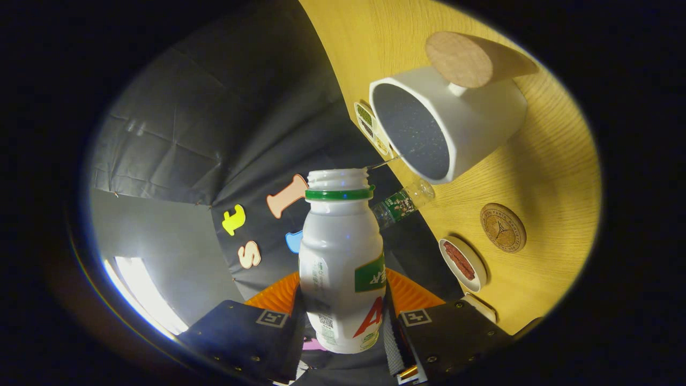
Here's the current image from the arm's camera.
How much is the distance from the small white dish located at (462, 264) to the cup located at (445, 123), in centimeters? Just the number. 43.1
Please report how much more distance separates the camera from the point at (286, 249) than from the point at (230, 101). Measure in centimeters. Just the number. 41.1
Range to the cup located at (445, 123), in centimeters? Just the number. 5.9
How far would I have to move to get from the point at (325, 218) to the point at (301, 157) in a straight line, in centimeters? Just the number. 101.1
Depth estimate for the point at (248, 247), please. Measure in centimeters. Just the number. 102.8
